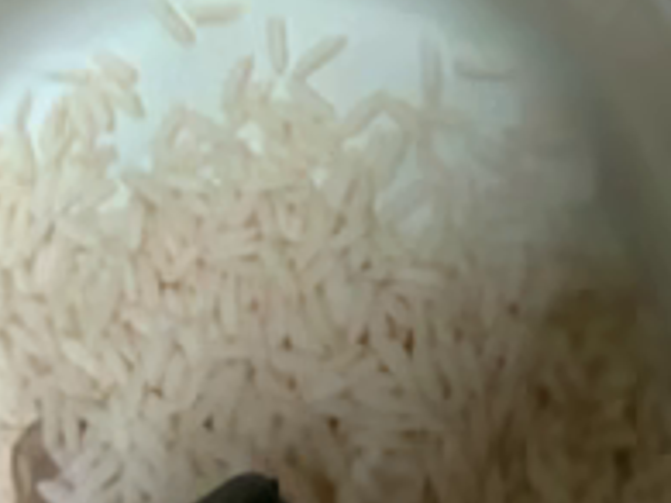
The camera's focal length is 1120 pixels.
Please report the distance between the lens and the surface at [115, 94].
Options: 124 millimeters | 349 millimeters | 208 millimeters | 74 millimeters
124 millimeters
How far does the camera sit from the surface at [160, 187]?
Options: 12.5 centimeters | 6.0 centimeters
12.5 centimeters
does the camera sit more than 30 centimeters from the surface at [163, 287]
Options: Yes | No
No
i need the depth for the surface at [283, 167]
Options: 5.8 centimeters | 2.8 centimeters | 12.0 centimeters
12.0 centimeters
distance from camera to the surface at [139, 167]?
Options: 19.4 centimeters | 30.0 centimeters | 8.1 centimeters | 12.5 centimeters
12.5 centimeters
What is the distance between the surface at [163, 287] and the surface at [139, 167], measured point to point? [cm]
1.3 centimeters
